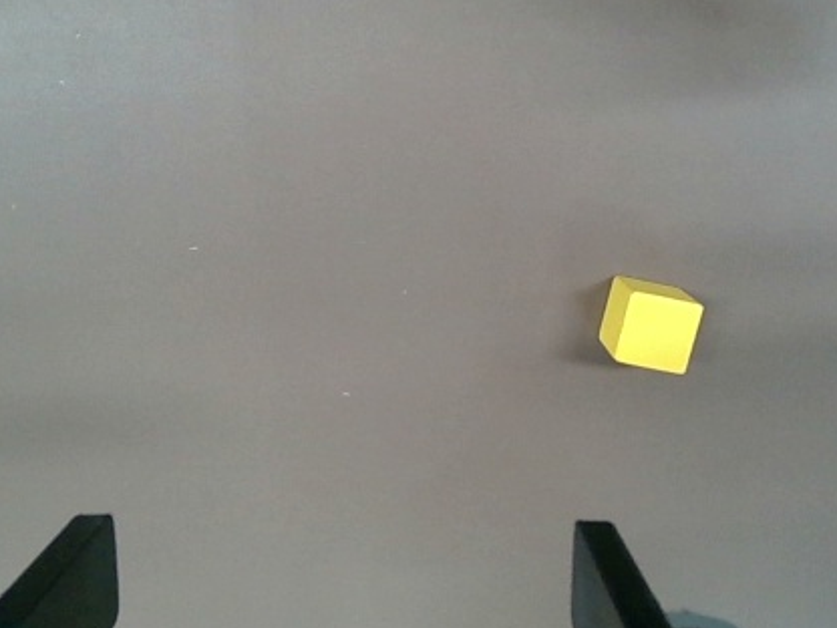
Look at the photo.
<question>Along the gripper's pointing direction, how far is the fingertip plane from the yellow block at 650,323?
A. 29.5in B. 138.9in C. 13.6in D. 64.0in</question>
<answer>C.</answer>
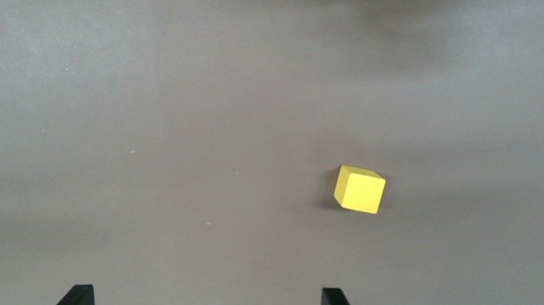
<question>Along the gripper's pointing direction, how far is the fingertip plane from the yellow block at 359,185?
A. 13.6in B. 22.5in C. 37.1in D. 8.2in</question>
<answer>A.</answer>
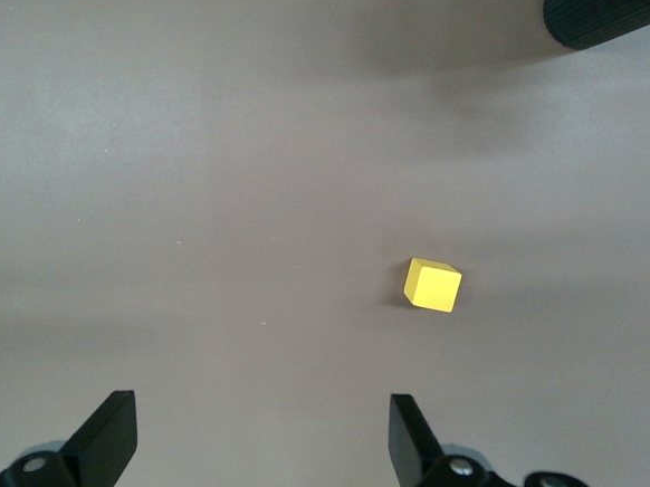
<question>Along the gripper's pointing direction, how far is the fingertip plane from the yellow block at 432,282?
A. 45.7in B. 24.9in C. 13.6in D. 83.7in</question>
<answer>C.</answer>
